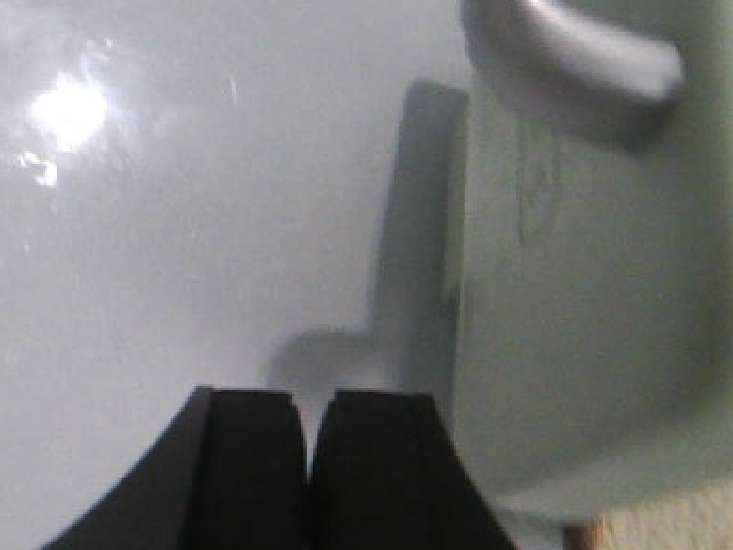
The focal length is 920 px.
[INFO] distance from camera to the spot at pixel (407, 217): 16 inches
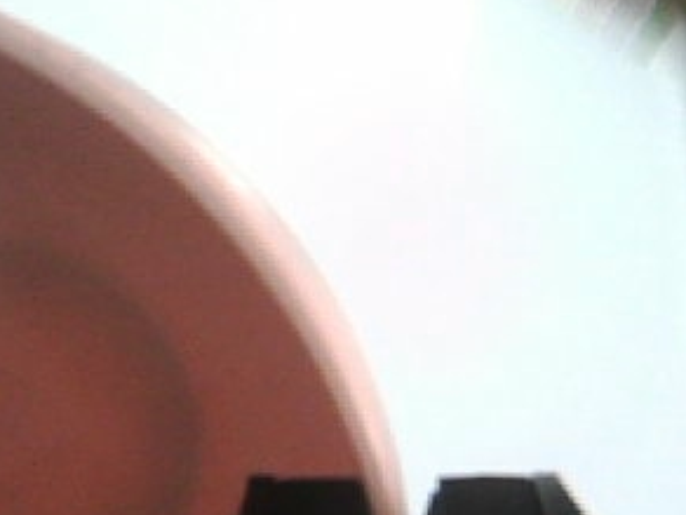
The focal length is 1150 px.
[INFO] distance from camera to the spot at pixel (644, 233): 28 inches
